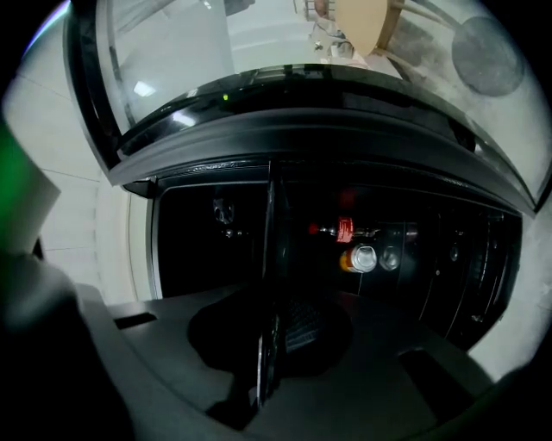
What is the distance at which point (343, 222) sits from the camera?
0.255m

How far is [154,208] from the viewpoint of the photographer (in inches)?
5.02

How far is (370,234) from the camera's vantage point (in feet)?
0.819

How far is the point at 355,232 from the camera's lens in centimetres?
25.5

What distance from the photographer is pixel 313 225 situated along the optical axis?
0.280 meters

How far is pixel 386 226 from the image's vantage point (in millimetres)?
240

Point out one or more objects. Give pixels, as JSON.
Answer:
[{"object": "shelf", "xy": [269, 249]}]

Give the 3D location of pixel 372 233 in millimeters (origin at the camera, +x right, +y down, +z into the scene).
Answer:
(213, 36, 247)

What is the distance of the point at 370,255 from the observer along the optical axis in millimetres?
243

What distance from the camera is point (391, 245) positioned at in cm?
23.9
